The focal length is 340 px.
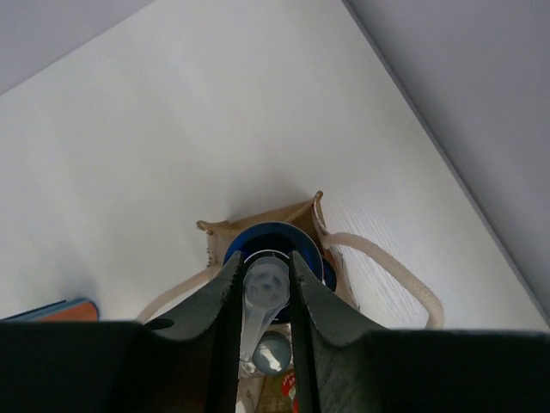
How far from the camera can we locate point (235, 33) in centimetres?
49.7

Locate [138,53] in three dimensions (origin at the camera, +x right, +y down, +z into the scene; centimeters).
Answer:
(-20.6, -23.5, 50.5)

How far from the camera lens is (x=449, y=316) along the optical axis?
45.8 cm

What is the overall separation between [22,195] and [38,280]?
0.130 metres

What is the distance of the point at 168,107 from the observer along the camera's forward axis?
497 millimetres

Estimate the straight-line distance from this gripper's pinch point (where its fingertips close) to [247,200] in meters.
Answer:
0.337

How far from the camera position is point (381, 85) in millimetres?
479

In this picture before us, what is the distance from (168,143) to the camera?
49.5 cm

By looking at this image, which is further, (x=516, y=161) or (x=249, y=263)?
(x=516, y=161)

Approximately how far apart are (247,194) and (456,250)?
301mm

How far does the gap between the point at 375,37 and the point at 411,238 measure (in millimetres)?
302

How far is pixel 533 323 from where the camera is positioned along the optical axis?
0.451m

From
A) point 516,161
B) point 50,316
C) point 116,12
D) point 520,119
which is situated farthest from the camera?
point 116,12

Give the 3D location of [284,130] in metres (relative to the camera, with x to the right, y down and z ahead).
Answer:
(0.013, -0.113, 0.485)

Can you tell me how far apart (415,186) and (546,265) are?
7.39 inches

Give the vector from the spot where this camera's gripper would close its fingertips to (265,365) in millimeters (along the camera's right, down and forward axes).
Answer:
(-5, 116, 144)

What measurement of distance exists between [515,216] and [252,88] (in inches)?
15.47

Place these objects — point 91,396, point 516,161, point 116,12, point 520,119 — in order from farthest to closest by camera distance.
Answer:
point 116,12
point 516,161
point 520,119
point 91,396

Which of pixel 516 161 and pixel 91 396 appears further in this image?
pixel 516 161

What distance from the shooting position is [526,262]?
45.4 centimetres

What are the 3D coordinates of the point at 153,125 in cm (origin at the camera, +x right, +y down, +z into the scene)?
(-18.0, -12.5, 49.8)

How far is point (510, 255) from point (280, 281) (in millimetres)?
458

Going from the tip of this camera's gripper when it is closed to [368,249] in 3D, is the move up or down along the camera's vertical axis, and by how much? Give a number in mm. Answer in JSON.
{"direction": "down", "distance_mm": 35}

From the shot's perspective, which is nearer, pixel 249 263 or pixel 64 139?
pixel 249 263

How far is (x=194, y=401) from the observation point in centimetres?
6.5

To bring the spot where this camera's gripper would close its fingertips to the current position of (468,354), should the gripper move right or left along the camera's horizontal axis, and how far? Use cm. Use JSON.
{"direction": "right", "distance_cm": 2.3}

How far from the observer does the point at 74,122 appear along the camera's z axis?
50.7 centimetres
